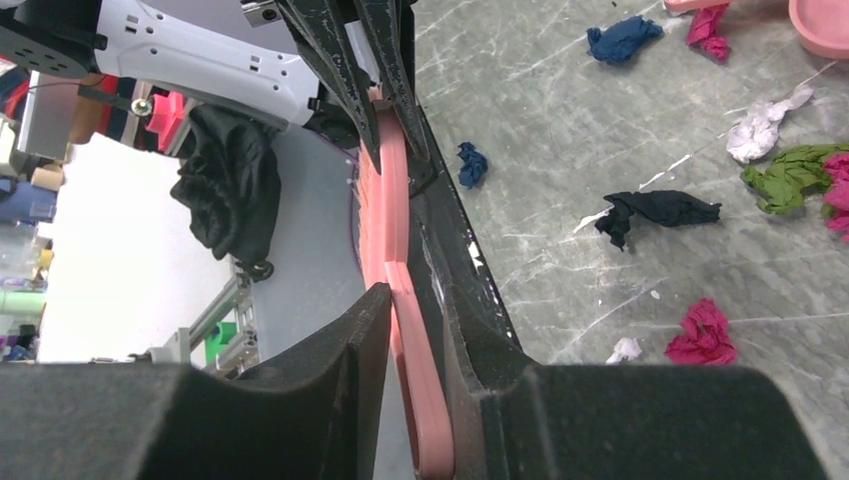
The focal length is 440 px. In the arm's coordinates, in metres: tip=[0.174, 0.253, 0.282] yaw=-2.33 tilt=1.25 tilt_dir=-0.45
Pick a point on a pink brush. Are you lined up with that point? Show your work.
Pink brush: at (381, 189)
Going straight down, the gripper lands at: (415, 292)
Gap right in the picture ≈ -0.015 m
Gap up in the picture ≈ 0.040 m
Picture right, in the arm's axes = (cos(yaw), sin(yaw)) = (cos(-2.33), sin(-2.33)) = (-0.688, -0.725)
Picture up, in the arm's axes = (-sin(yaw), cos(yaw)) = (0.725, -0.688)
Move = gap right × picture right + gap up × picture up = -0.015 × (-0.688, -0.725) + 0.040 × (0.725, -0.688) = (0.039, -0.017) m
Target = tip + move = (0.174, 0.253) + (0.039, -0.017) = (0.213, 0.236) m
Distance to move = √(0.039² + (-0.017)²) = 0.043 m
Lined up (within 0.02 m)? 0.043 ≥ 0.02, so no
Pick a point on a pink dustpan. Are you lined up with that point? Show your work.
Pink dustpan: at (821, 20)
Going straight down, the gripper lands at: (415, 292)
Gap right in the picture ≈ 0.131 m
Gap up in the picture ≈ 0.204 m
Picture right, in the arm's axes = (cos(yaw), sin(yaw)) = (cos(-2.33), sin(-2.33)) = (-0.688, -0.725)
Picture up, in the arm's axes = (-sin(yaw), cos(yaw)) = (0.725, -0.688)
Move = gap right × picture right + gap up × picture up = 0.131 × (-0.688, -0.725) + 0.204 × (0.725, -0.688) = (0.058, -0.235) m
Target = tip + move = (0.174, 0.253) + (0.058, -0.235) = (0.232, 0.018) m
Distance to move = √(0.058² + (-0.235)²) = 0.242 m
Lined up (within 0.02 m)? 0.242 ≥ 0.02, so no
